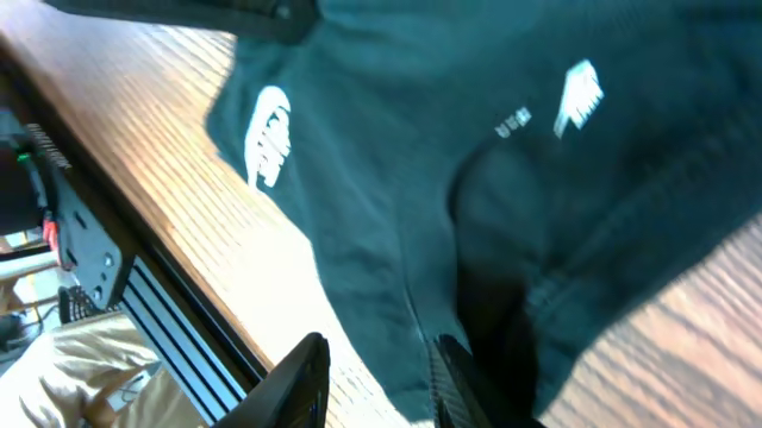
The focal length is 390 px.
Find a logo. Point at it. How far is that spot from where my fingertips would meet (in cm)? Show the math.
Where the fingertips would meet: pixel (376, 354), depth ≈ 9.5 cm
Logo: pixel (268, 136), depth ≈ 19.0 cm
Forward = object depth - fingertip depth = 19.0 - 9.5 = 9.5 cm
Right of the fingertips ≈ -5.4 cm
Down from the fingertips ≈ -7.3 cm
Total distance = sqrt(forward^2 + right^2 + down^2) = sqrt(9.5^2 + (-5.4)^2 + (-7.3)^2) = 13.1 cm
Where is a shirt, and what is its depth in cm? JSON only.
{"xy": [393, 155], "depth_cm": 15.9}
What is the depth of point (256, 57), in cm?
18.3
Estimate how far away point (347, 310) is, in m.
0.189
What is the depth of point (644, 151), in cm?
11.9
